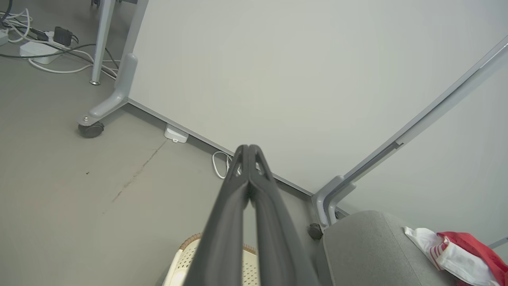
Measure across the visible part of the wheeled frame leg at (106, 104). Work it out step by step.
Physical size ≈ 28.5 cm
Opposite edges: (83, 135), (136, 65)
Size in pixels = √((136 - 83)² + (135 - 65)²) = 88 px
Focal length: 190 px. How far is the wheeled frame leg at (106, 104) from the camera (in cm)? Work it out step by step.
Distance = focal length · physical size / size in pixels = 190 · 28.5 / 88 = 61.5 cm
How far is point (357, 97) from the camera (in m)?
0.68
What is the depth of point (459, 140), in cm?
73.7
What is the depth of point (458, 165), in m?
0.80
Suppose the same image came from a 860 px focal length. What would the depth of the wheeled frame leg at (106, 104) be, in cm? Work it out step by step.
Distance = focal length · physical size / size in pixels = 860 · 28.5 / 88 = 278.5 cm
